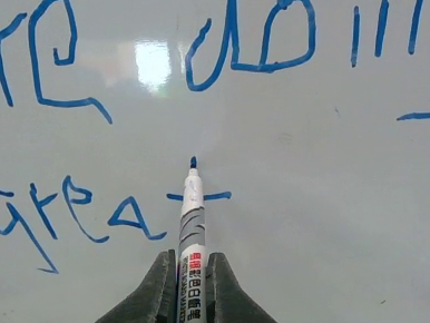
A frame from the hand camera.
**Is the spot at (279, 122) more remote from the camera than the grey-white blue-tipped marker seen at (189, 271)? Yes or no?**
yes

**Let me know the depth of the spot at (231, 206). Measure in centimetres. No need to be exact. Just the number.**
21

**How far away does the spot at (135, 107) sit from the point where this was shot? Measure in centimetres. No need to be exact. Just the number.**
20

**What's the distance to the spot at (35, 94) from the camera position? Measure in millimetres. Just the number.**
198

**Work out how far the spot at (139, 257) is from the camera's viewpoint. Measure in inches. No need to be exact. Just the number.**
9

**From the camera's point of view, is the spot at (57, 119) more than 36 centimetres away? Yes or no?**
no

